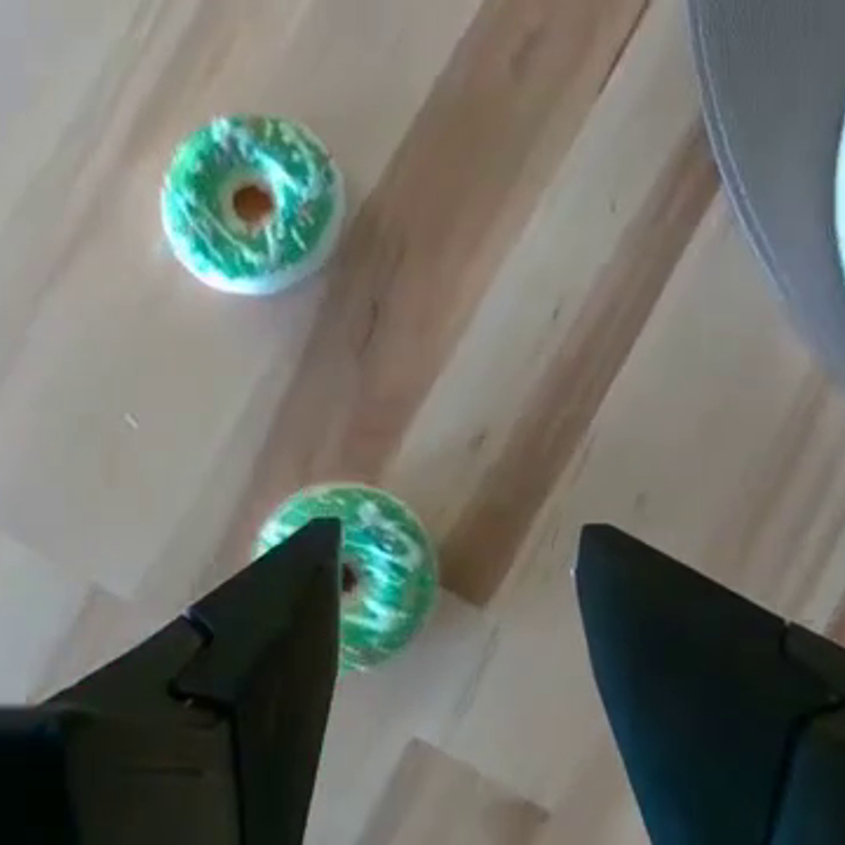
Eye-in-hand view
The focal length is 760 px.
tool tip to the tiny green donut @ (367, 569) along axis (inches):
3.4
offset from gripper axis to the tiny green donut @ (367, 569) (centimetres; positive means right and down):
(-2.1, 5.2)
